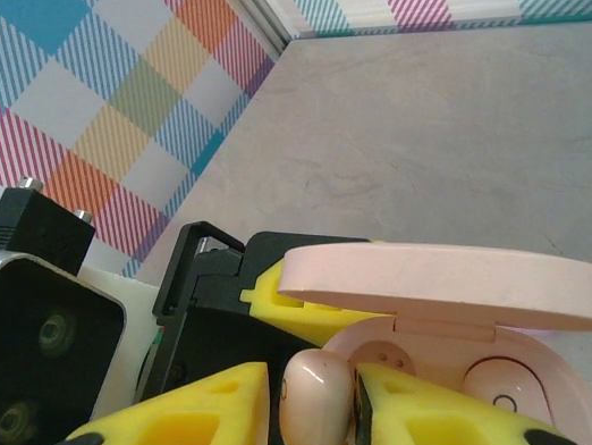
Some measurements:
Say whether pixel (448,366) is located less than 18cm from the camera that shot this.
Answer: Yes
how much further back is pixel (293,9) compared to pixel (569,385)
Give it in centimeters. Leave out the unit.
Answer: 65.6
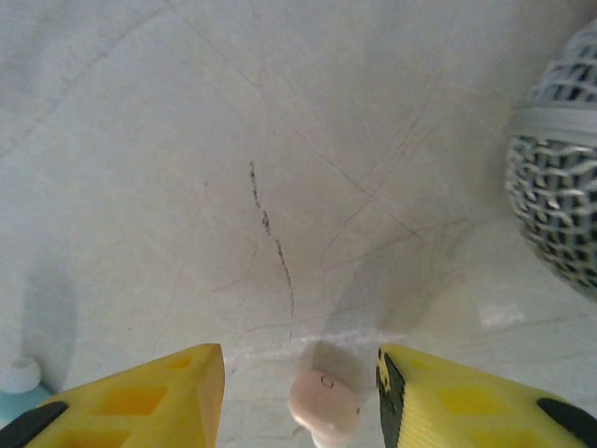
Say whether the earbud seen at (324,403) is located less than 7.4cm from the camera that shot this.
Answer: No
